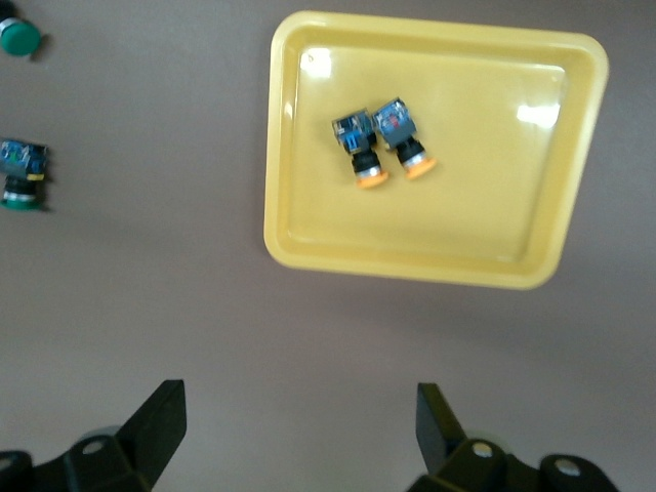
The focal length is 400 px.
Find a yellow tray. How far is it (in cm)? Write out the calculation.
Location: (502, 99)
Edges: (269, 137), (584, 164)
Span in the image = √((584 - 269)² + (164 - 137)²) = 316 px
Real span ≈ 33.4 cm
Depth = focal length · real span / span in the image = 400 · 33.4 / 316 = 42.3 cm
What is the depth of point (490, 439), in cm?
52.7
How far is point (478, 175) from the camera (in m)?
0.45
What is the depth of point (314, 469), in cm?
55.5
